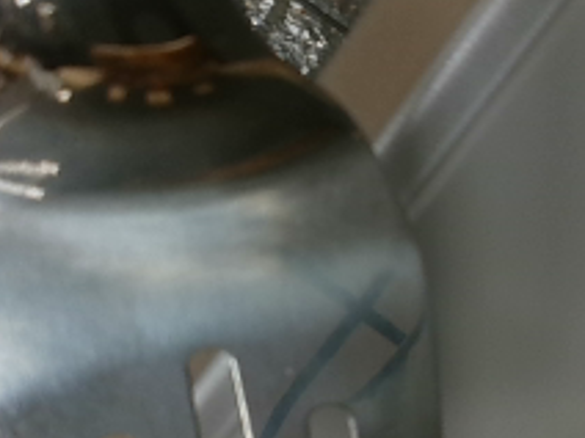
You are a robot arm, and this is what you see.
From the camera's viewpoint, the farther of pixel (522, 39) and pixel (578, 340) is pixel (578, 340).
As far as I can tell, pixel (569, 23) is 11.5 centimeters from the camera.
Relative to the camera, pixel (514, 301) sits at a depth of 13.2 centimeters.
